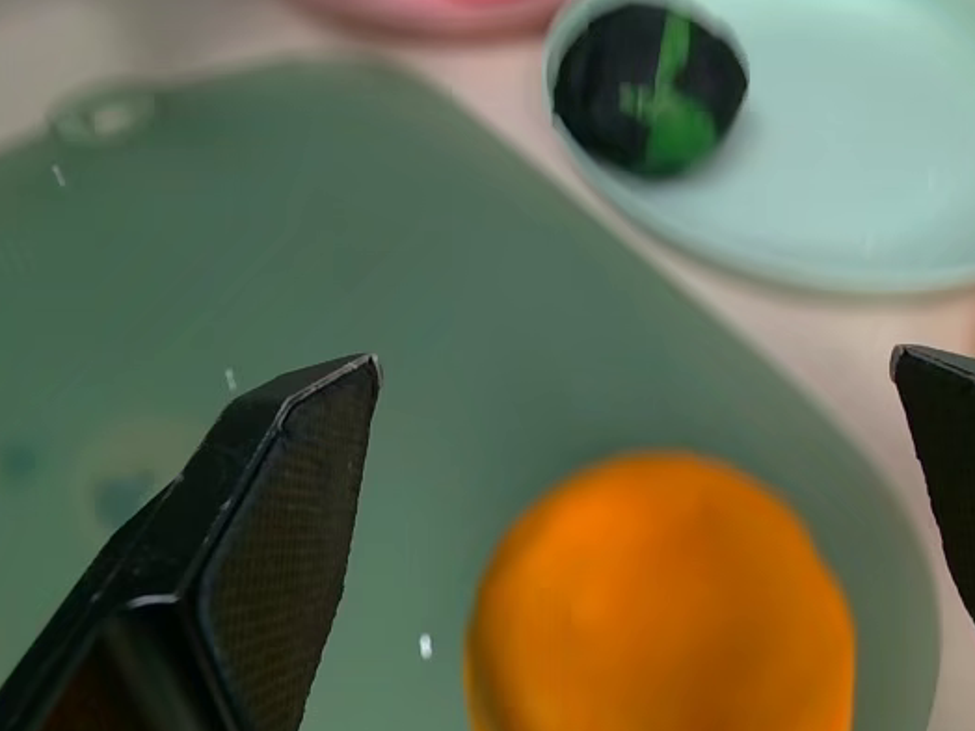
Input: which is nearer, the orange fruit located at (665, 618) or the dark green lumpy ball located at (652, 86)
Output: The orange fruit
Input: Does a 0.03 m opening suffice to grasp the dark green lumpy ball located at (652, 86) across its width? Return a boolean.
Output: False
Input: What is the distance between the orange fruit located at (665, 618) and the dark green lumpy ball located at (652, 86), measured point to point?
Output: About 15.9 cm
